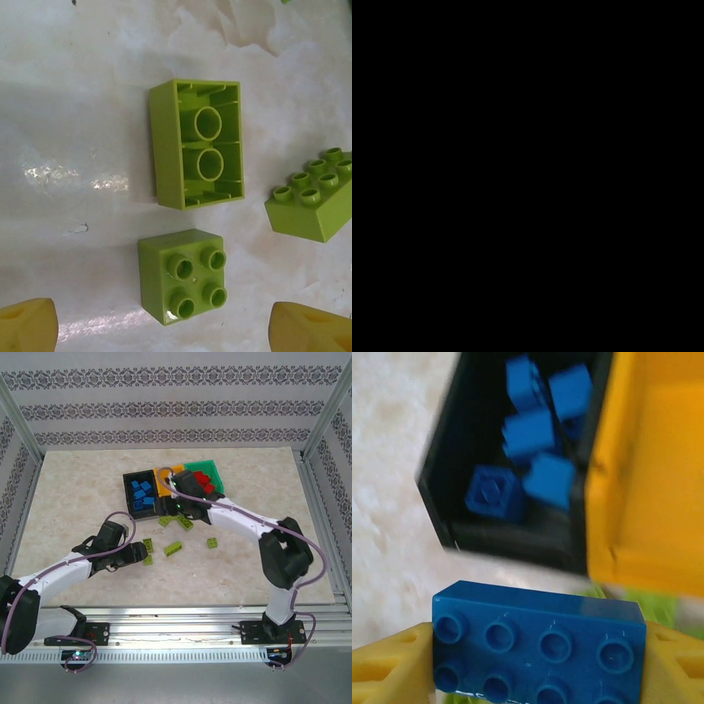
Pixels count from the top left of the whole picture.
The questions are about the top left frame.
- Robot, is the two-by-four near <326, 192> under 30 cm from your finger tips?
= yep
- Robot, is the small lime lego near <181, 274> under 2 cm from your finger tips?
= nope
